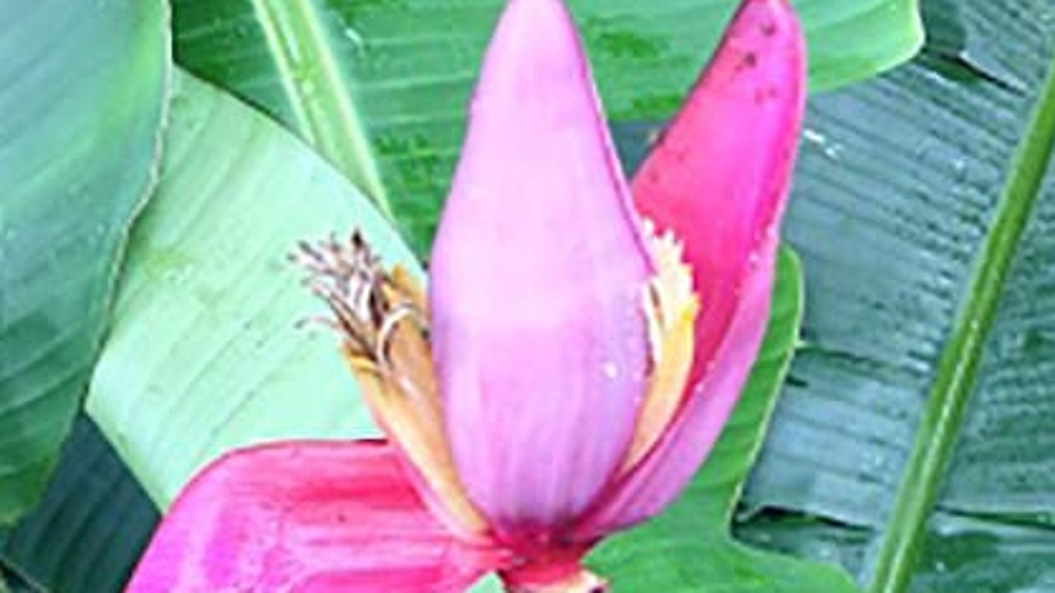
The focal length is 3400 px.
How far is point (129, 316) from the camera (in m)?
0.967
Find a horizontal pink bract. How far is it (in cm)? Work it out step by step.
Position in the image: (294, 553)
Opposite edges: (132, 579), (485, 543)
Size in pixels = sqrt((485 - 132)^2 + (579 - 543)^2) = 355 px
Real size: about 6.9 cm
Distance from the camera = focal length * real size / size in pixels = 3400 * 6.9 / 355 = 66.1 cm
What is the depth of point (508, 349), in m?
0.623
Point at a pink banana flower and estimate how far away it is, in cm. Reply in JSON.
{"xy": [511, 357], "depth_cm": 62.3}
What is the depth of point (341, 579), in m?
0.659
